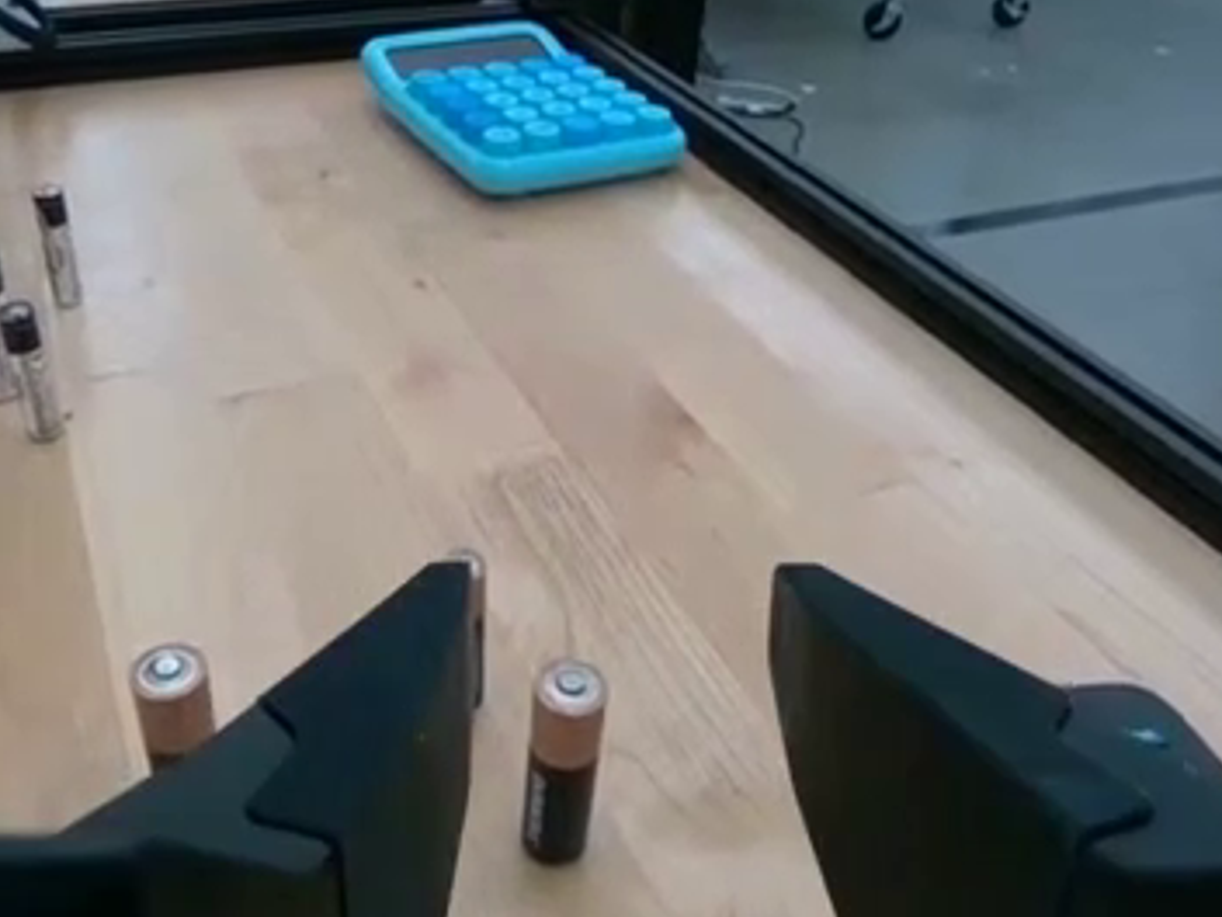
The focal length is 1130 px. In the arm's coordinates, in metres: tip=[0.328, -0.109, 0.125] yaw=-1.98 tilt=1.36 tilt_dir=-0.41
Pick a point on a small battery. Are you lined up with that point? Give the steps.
Small battery: pixel (175, 703)
Where the gripper would land, going straight down: below the picture
Offset right in the picture ≈ -0.072 m
Offset up in the picture ≈ 0.060 m
Picture right, in the arm's axes = (cos(yaw), sin(yaw)) = (cos(-1.98), sin(-1.98)) = (-0.398, -0.917)
Picture up, in the arm's axes = (-sin(yaw), cos(yaw)) = (0.917, -0.398)
Move = offset right * picture right + offset up * picture up = -0.072 * (-0.398, -0.917) + 0.060 * (0.917, -0.398) = (0.084, 0.042) m
Target = tip + move = (0.328, -0.109) + (0.084, 0.042) = (0.412, -0.067) m
Length of the move = sqrt(0.084^2 + 0.042^2) = 0.094 m
Lined up (within 0.02 m)? 0.094 >= 0.02, so no
